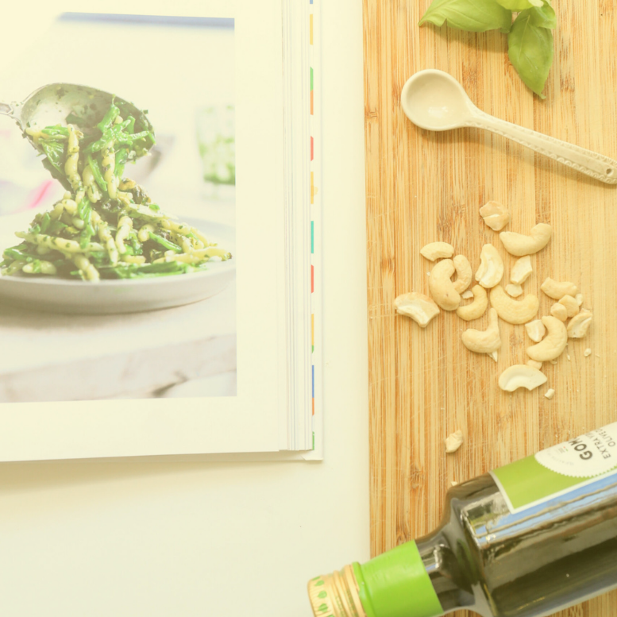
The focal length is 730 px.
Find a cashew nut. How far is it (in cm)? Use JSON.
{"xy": [514, 306], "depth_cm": 38.3}
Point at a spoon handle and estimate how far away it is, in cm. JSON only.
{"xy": [557, 149], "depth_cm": 38.0}
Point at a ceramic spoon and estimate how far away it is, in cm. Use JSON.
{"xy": [459, 111], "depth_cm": 38.5}
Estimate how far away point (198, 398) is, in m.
0.391
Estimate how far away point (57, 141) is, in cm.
39.5
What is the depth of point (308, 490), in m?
0.393
